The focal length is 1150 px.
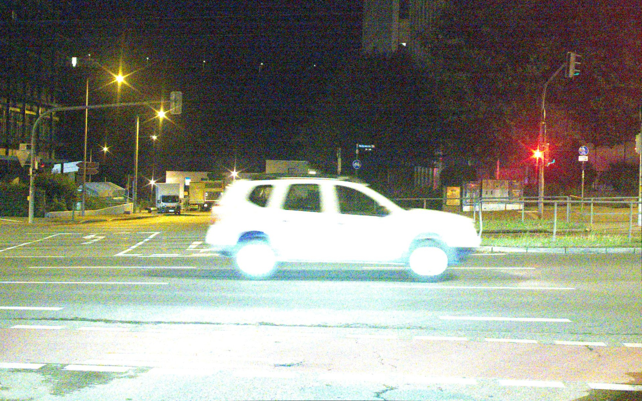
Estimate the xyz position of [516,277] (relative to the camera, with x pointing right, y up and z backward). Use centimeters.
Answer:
(323, -132, -1875)

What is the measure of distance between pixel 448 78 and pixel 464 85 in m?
11.7

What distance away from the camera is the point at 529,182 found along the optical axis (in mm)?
52698

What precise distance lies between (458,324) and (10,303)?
18.5 ft

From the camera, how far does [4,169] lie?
68.1 meters

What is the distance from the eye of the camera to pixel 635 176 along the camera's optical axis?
2373 inches

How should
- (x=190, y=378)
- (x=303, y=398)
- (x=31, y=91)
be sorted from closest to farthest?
(x=303, y=398) → (x=190, y=378) → (x=31, y=91)

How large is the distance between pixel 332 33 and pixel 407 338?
19913 mm

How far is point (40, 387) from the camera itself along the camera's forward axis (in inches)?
340

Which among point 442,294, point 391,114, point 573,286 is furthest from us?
point 391,114

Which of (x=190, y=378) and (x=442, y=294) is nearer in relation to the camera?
(x=190, y=378)

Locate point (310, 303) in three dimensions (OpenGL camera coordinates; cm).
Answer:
(-11, -139, -1498)

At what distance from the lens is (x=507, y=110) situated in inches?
2012

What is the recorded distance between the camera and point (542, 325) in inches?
514

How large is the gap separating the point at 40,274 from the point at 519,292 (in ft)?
25.9

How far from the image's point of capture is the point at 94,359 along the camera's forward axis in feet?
32.9

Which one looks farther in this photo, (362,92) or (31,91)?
(31,91)

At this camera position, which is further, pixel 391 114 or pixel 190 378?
pixel 391 114

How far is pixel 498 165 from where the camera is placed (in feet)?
208

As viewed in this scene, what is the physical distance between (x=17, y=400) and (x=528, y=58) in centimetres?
4696

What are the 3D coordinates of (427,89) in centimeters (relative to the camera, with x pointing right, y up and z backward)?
(561, 553, -5938)

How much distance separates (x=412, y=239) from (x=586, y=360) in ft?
24.9

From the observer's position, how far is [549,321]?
13.4m
